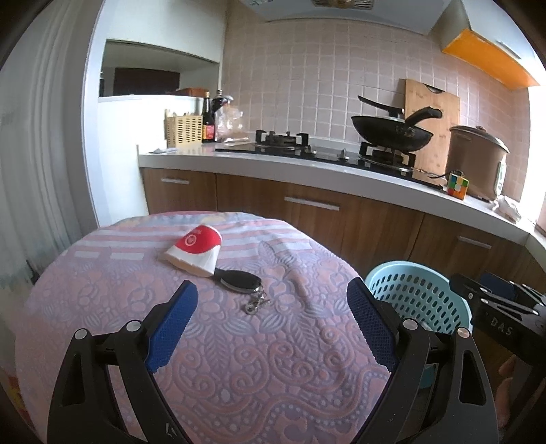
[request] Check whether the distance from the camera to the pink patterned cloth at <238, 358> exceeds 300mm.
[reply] No.
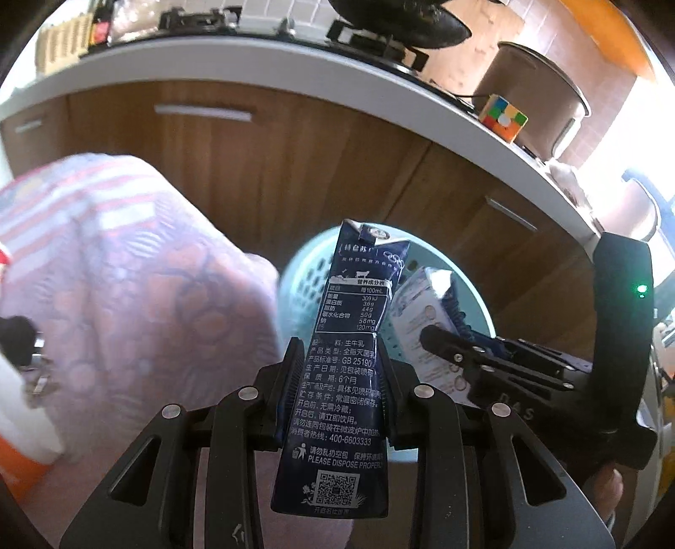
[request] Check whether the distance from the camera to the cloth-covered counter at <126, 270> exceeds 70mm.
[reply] Yes.
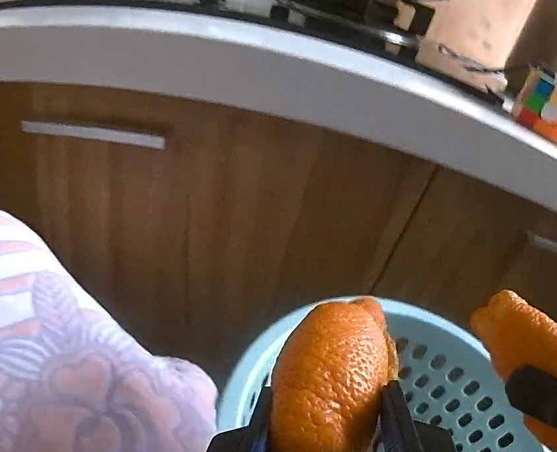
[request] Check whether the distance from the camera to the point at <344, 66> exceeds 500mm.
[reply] No.
